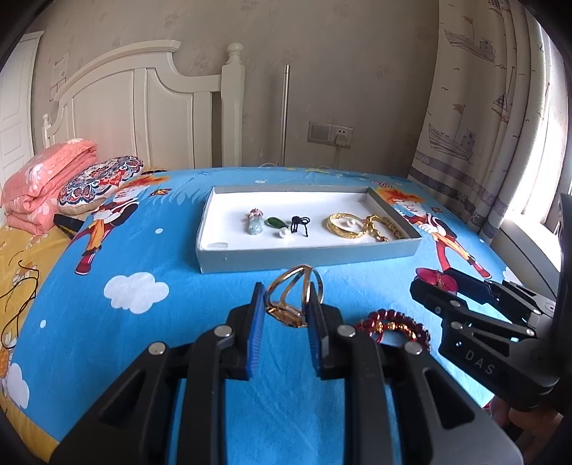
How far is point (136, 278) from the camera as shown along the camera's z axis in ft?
0.70

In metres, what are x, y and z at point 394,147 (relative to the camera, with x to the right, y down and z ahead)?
(0.464, -0.377, 0.803)

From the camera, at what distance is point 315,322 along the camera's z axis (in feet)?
0.28

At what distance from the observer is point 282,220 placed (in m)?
0.33

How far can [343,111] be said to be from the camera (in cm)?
74.9

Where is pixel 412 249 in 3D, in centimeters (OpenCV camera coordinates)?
(18.2, 2.0, 27.9)

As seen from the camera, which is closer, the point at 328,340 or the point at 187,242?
the point at 328,340

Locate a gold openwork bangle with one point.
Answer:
(295, 295)

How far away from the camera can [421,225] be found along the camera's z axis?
1.214 feet

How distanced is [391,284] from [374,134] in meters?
0.76

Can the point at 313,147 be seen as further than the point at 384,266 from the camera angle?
Yes

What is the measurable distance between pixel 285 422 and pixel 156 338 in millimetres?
132

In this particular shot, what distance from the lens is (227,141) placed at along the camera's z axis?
77.8 cm

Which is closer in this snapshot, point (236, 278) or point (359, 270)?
point (236, 278)

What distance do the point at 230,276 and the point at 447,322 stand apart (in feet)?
0.69

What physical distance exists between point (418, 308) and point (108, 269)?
38.6 centimetres

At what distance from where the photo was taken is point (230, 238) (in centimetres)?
28.8

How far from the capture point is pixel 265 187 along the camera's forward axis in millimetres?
370
